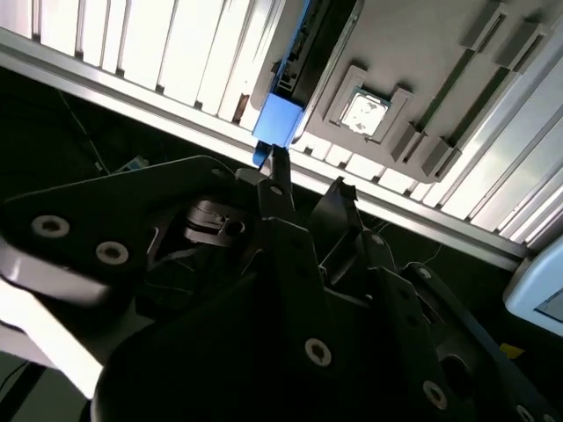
(1) Find the real distance, not the image one, between the disk at column 312, row 44 and the chip at column 363, row 112. (in mm) Number only.
Solution: 161
(2) Estimate depth: the chip at column 363, row 112. (in mm) Number only.
Solution: 318
(3) What is the Euclidean distance between the spot at pixel column 69, row 230 and the spot at pixel column 422, row 188 (mm)? Number only.
Solution: 365
